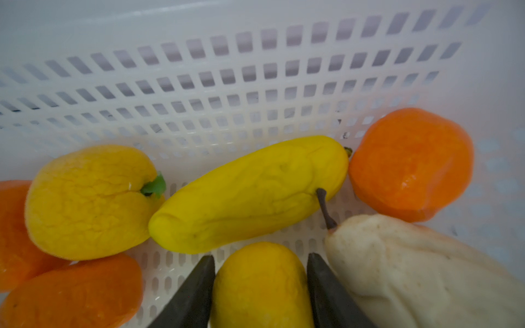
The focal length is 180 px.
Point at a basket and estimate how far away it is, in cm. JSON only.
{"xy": [194, 81], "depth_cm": 9.2}
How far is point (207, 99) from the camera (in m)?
0.10
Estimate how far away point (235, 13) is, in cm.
7.0
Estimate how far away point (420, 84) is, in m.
0.10
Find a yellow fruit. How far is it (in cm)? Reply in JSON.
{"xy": [261, 297], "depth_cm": 7.1}
